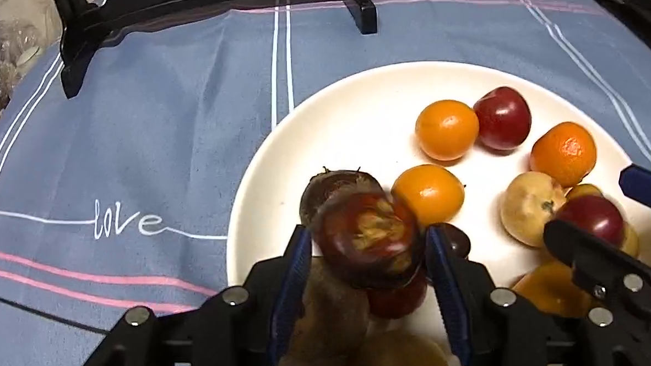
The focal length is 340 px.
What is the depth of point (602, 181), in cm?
19.6
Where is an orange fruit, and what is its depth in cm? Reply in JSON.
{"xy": [428, 195], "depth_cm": 16.3}
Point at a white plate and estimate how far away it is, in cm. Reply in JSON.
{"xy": [313, 105], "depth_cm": 20.2}
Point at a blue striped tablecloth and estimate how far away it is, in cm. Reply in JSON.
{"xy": [158, 105], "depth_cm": 23.6}
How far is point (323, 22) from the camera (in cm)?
34.7
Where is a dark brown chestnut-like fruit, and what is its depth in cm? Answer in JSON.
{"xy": [368, 240], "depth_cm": 10.4}
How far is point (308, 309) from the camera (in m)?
0.111
